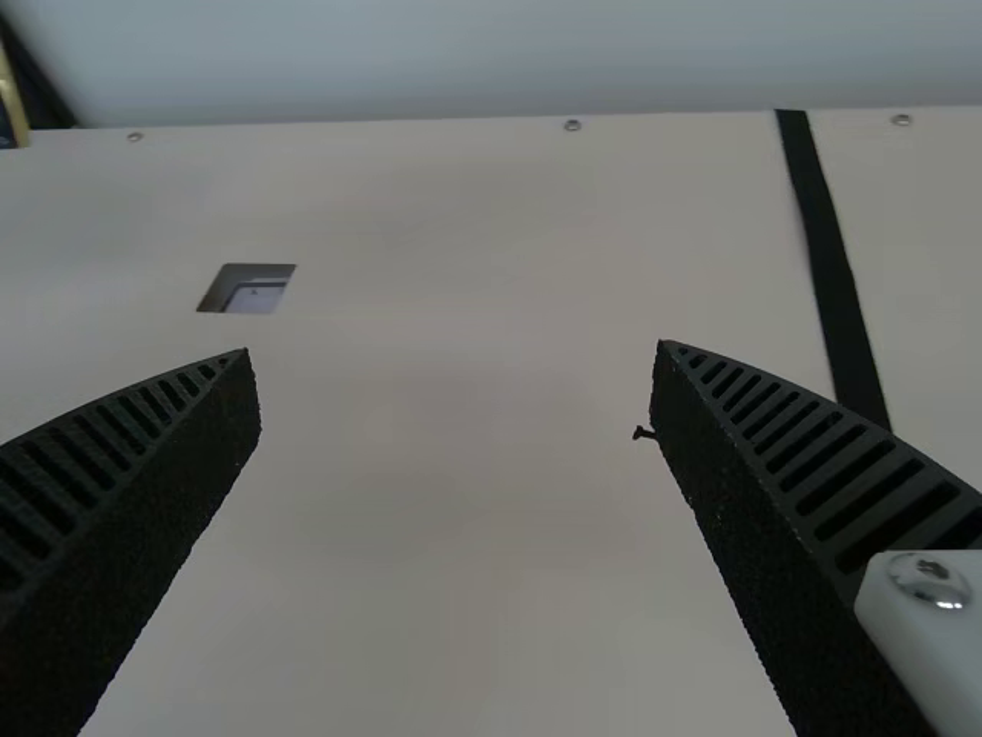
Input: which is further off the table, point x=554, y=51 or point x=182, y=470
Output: point x=182, y=470
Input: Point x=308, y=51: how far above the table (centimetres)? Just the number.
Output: 4.5
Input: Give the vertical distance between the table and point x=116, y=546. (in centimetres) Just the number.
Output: 22.0
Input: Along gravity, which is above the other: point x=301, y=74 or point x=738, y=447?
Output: point x=738, y=447
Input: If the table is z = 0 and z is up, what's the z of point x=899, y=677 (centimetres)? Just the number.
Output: 22.4
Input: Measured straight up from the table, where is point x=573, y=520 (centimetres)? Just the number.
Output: 0.0
